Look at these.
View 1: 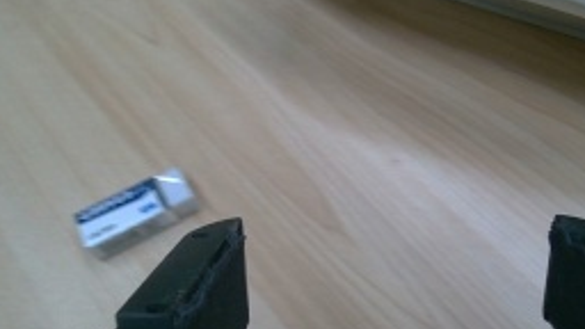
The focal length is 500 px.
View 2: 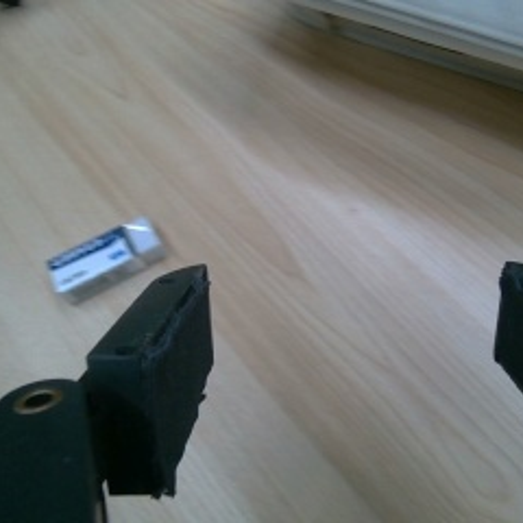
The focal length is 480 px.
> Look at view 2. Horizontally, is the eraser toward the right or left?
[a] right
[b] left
b
